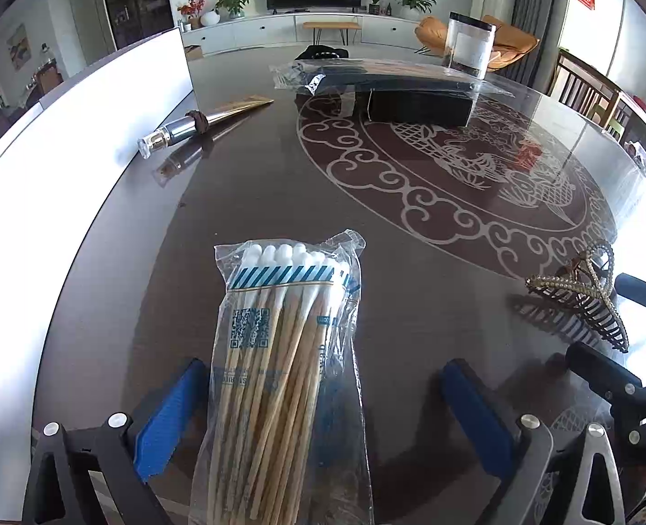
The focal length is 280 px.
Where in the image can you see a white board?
(80,116)

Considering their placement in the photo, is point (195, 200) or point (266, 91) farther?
point (266, 91)

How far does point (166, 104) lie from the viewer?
24.9 centimetres

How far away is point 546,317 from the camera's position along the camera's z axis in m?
0.122

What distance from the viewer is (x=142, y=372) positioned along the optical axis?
108 mm

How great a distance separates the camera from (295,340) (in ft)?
0.295

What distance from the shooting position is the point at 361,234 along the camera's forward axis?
152mm

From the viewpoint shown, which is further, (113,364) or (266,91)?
(266,91)

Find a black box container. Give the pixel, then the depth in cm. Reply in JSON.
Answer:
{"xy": [416, 102], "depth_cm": 20.2}

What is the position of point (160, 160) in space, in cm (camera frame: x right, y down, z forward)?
(-14.0, -9.1, 20.3)

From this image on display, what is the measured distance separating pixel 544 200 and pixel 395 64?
0.184 m

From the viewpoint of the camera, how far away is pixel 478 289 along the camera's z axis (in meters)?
0.133

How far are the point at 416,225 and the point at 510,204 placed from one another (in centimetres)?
8.9

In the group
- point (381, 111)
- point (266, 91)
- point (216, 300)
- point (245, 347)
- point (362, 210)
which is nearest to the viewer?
point (245, 347)

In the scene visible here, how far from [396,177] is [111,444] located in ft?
0.664

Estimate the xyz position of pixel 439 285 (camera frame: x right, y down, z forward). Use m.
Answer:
(0.060, 0.011, 0.134)

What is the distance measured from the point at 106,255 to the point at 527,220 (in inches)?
11.67

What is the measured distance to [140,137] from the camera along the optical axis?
0.215m

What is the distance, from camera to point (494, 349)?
11.4 cm

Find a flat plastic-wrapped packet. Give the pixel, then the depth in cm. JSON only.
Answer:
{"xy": [375, 73], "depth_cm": 18.6}
